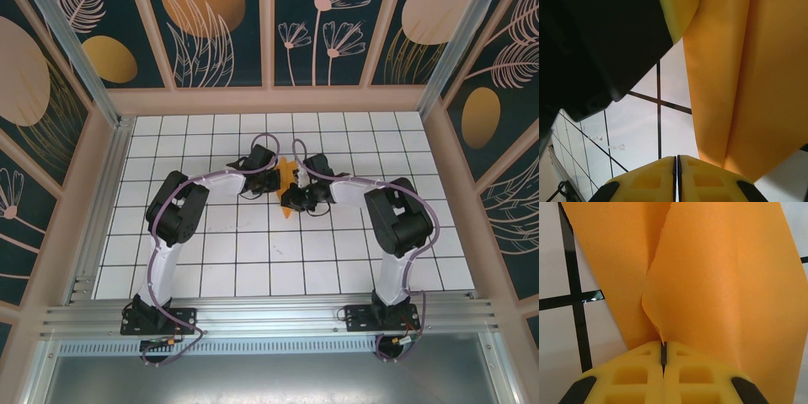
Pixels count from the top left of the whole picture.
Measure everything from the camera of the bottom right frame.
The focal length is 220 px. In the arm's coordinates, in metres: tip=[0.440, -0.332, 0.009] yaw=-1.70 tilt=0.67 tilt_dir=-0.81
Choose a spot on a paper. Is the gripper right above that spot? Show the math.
Paper: pixel (728, 278)
Spot straight below the gripper: (663, 352)
Gap right in the image ~ 0.020 m
Gap up in the image ~ 0.032 m
Image right, in the arm's axes = (cos(yaw), sin(yaw)) = (cos(-1.70), sin(-1.70)) = (-0.129, -0.992)
Image up, in the arm's axes = (-sin(yaw), cos(yaw)) = (0.992, -0.129)
Move = gap right * image right + gap up * image up = 0.020 * (-0.129, -0.992) + 0.032 * (0.992, -0.129) = (0.029, -0.024) m
Goal = tip + move = (0.440, -0.332) + (0.029, -0.024) = (0.469, -0.356) m
Length of the move = sqrt(0.029**2 + (-0.024)**2) = 0.038 m
Lined up (within 0.02 m)? 0.038 >= 0.02, so no
